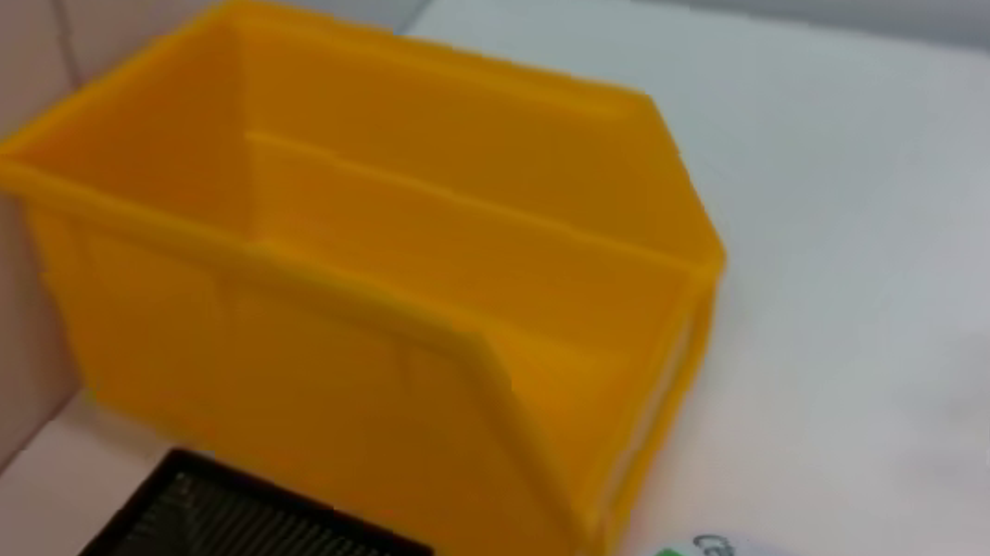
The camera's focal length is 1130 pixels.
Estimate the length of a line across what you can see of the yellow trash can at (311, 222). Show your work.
True span ≈ 24.0 cm
Opposite edges: (58, 106), (683, 393)
Span in pixels = √((683 - 58)² + (393 - 106)²) = 688 px
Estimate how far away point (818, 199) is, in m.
0.54
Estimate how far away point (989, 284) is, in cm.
48.6
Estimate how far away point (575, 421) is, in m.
0.42
